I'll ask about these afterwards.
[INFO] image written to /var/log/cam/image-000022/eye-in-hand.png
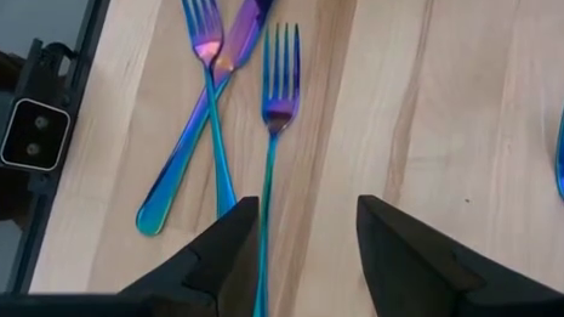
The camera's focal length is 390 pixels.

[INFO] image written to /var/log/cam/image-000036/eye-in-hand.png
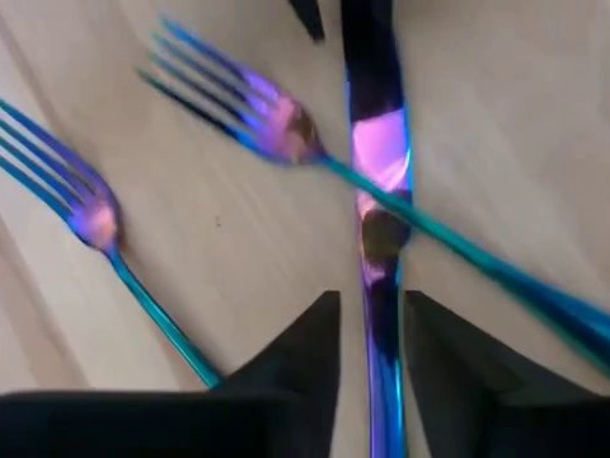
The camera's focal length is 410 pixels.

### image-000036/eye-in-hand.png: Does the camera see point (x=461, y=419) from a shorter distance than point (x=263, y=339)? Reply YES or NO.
YES

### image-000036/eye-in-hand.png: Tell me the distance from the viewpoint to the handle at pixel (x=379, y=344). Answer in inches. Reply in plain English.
The handle at pixel (x=379, y=344) sits 5.5 in from the camera.

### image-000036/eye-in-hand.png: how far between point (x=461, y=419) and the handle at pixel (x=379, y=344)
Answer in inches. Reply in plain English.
The segment joining point (x=461, y=419) and the handle at pixel (x=379, y=344) has a length of 2.9 in.

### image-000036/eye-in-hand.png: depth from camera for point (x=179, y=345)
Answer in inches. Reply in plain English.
The scene depth at point (x=179, y=345) is 6.3 in.

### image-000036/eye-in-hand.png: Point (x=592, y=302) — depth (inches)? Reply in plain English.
From the lens, point (x=592, y=302) is about 4.9 in away.

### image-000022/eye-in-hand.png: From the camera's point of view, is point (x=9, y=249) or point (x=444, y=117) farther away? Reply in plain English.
Of point (x=444, y=117) and point (x=9, y=249), the one sitting further away is point (x=9, y=249).

